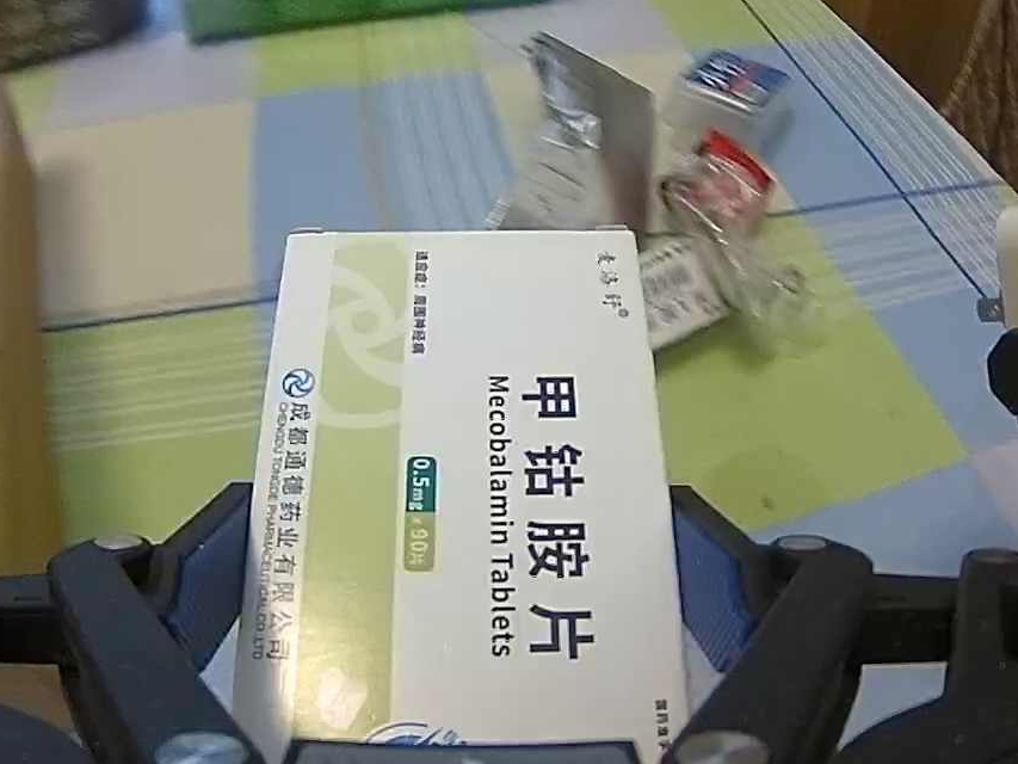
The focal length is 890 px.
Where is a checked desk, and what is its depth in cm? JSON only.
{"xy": [363, 98], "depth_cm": 53.8}
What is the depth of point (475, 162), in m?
0.492
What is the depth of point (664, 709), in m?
0.109
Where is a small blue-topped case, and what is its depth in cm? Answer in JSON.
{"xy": [733, 92], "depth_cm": 46.6}
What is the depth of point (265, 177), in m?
0.483
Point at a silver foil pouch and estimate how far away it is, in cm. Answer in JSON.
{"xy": [590, 146], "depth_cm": 41.3}
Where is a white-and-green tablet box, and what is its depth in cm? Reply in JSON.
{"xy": [470, 468], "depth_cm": 13.0}
